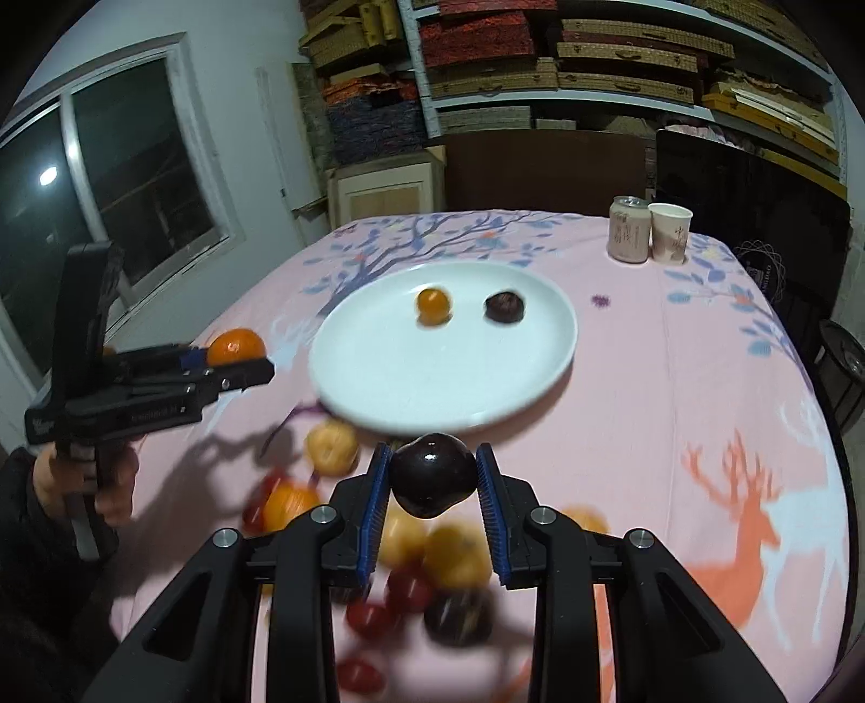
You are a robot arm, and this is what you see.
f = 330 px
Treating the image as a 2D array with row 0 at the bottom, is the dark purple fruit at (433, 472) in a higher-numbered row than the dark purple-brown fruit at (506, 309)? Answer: no
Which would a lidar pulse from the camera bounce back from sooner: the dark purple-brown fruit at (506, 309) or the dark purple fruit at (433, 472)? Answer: the dark purple fruit
